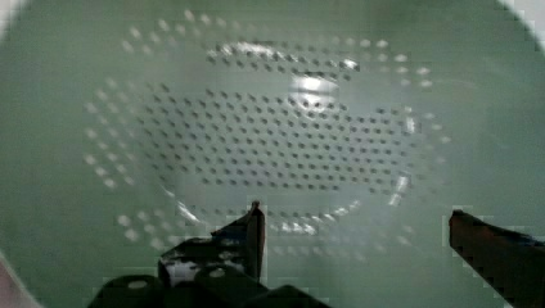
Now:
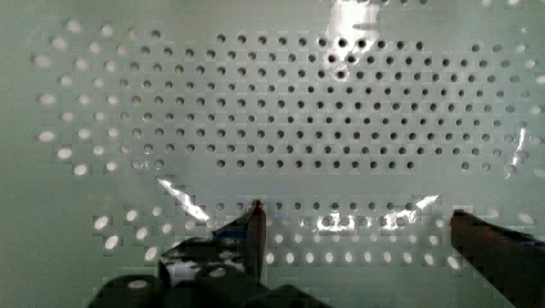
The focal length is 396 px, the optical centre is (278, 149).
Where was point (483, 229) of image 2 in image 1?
on the gripper
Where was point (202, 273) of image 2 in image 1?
on the gripper
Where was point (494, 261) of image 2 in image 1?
on the gripper
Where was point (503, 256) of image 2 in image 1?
on the gripper
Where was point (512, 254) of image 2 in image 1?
on the gripper
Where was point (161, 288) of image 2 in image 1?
on the gripper
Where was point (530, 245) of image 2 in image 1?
on the gripper
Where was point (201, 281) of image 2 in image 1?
on the gripper
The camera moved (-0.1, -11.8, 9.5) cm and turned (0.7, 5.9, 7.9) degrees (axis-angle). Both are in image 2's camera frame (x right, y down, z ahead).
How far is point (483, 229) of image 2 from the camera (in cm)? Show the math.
Same point in image 1: it moves with the camera, so can't triangulate
Depth by eye ≈ 14.5 cm
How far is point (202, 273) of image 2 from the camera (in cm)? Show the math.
Same point in image 1: it moves with the camera, so can't triangulate
Depth by eye ≈ 10.4 cm
